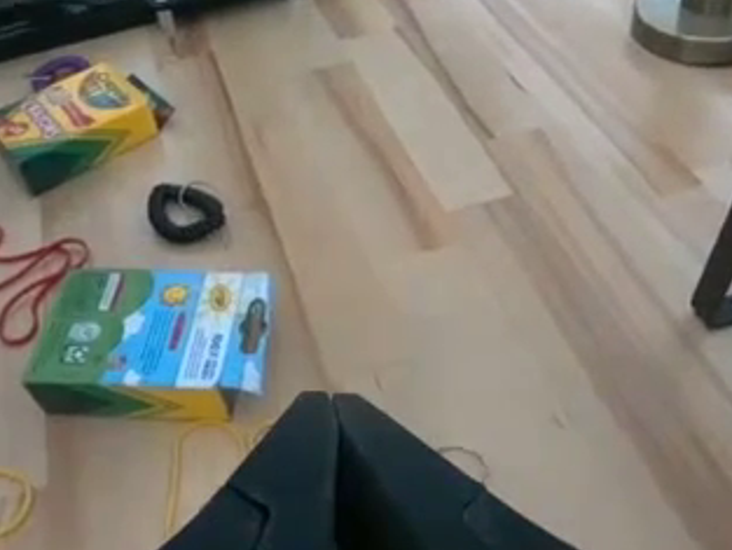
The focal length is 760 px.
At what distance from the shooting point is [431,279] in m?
0.40

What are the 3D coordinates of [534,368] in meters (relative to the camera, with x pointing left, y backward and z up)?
(-0.076, -0.362, -0.043)

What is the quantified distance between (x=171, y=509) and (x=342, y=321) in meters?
0.12

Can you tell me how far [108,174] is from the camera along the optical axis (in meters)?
0.48

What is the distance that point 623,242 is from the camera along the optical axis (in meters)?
0.41

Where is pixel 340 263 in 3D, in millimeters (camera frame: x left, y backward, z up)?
(15, -415, 6)

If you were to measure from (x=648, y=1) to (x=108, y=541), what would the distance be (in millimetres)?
485

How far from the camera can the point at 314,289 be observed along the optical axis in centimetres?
40.4

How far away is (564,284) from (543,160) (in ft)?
0.33

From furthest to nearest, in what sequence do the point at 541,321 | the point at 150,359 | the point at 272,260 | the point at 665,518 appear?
the point at 272,260
the point at 541,321
the point at 150,359
the point at 665,518

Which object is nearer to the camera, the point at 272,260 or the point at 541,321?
the point at 541,321

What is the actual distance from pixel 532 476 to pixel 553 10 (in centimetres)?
38.5

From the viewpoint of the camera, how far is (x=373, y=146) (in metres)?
0.48

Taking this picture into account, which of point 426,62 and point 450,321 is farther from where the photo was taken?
point 426,62

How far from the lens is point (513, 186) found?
45.1cm

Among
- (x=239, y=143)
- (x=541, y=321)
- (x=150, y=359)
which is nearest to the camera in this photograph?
(x=150, y=359)

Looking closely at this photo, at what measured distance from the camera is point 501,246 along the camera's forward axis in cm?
41.7

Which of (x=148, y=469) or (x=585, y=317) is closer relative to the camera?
(x=148, y=469)

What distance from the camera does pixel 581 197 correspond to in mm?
440

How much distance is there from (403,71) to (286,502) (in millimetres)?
499

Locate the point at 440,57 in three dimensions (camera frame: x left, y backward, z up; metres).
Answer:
(-0.051, -0.551, 0.154)

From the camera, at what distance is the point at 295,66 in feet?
1.82
